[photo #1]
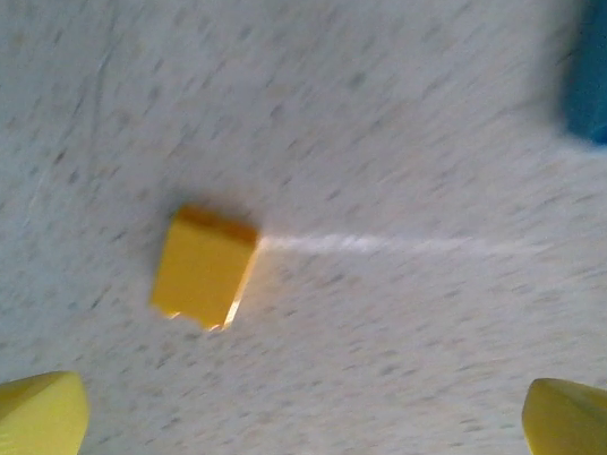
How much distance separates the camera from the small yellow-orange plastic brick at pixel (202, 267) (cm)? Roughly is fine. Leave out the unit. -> 16
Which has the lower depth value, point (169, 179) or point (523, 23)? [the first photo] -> point (523, 23)
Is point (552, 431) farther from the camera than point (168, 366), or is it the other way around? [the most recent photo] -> point (168, 366)
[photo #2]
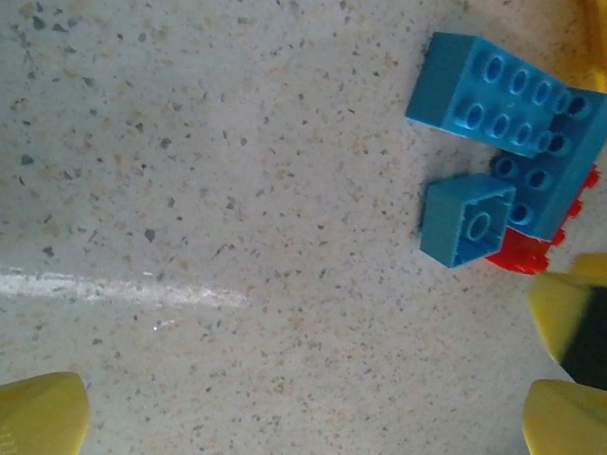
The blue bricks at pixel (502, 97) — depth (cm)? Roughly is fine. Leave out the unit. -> 16
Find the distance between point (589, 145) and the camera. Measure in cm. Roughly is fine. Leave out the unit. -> 18
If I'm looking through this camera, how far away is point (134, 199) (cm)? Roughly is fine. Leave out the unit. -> 13
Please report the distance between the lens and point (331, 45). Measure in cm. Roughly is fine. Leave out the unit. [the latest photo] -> 14
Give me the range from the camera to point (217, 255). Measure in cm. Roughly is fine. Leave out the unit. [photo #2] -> 15
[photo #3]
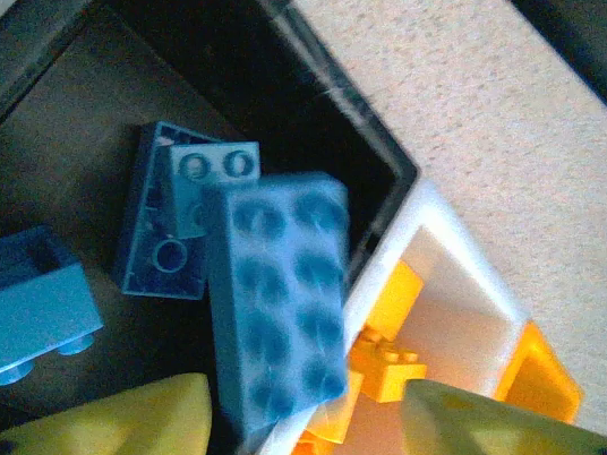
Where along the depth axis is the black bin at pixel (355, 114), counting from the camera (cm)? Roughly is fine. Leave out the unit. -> 14
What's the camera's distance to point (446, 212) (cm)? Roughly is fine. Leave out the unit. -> 18
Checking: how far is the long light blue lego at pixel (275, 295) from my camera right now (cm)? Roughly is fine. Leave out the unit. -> 11
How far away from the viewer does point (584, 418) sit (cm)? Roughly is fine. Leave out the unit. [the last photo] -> 53
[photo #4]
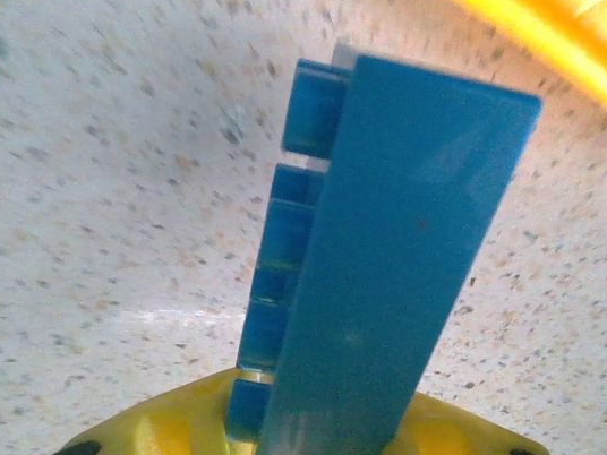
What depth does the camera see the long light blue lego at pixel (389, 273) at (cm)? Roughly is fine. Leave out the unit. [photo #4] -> 6
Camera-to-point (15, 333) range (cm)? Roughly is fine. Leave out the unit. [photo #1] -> 19
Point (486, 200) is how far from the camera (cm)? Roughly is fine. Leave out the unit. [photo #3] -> 33
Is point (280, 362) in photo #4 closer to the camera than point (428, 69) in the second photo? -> yes
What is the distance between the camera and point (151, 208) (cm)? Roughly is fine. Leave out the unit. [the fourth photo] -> 13
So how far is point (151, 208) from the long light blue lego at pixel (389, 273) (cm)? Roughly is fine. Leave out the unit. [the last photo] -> 10
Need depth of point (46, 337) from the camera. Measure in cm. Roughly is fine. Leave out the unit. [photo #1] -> 19
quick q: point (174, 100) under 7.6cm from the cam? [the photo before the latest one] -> no
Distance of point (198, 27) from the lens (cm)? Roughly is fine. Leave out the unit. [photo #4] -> 12
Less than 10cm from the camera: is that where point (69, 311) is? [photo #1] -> no
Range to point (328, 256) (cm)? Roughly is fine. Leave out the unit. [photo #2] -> 18
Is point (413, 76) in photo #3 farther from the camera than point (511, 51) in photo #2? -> yes
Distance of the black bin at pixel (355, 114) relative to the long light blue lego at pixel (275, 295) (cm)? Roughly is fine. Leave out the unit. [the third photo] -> 7
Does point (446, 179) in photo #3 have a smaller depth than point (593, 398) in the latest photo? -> no
